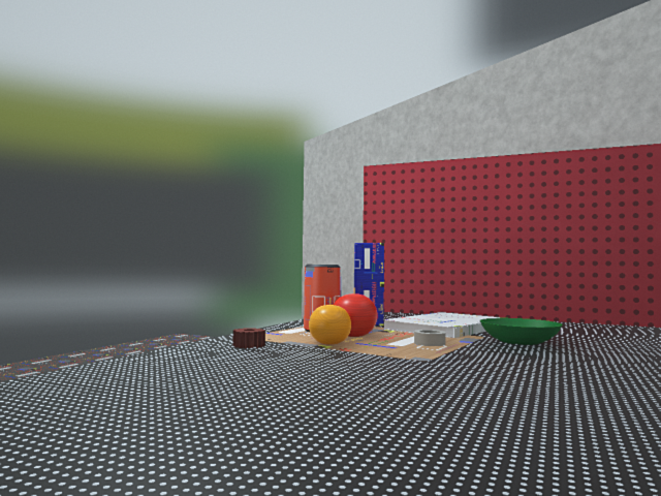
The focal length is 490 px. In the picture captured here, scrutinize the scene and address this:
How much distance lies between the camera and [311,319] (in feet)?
2.429

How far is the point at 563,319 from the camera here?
1223 millimetres

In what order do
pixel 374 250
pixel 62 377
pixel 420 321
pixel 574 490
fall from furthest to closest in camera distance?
pixel 374 250, pixel 420 321, pixel 62 377, pixel 574 490

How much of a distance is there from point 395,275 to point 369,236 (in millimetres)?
140

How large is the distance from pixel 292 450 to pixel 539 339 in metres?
0.551

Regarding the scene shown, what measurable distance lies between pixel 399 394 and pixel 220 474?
0.225 m

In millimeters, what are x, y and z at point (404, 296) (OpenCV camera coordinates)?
(211, 137, 1397)

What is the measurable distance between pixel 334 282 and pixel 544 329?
0.351 meters

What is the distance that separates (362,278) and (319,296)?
0.149 meters

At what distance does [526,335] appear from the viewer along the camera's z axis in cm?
74.7

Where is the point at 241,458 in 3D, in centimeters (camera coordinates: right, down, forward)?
(-5.7, 13.4, 31.2)

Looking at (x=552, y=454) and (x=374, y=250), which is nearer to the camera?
(x=552, y=454)

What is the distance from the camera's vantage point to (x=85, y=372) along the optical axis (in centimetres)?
54.4

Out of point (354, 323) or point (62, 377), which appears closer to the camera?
point (62, 377)

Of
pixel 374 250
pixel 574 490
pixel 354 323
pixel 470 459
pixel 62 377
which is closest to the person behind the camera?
pixel 574 490

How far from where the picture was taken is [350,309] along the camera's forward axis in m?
0.800

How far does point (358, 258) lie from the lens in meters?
0.993

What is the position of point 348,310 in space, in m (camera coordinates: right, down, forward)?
(0.030, 0.102, 0.800)

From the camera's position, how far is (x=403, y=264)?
1401mm

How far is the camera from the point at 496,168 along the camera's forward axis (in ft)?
4.274

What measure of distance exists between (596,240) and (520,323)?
494 mm

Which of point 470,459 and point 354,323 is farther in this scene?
point 354,323

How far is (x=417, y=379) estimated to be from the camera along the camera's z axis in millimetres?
531
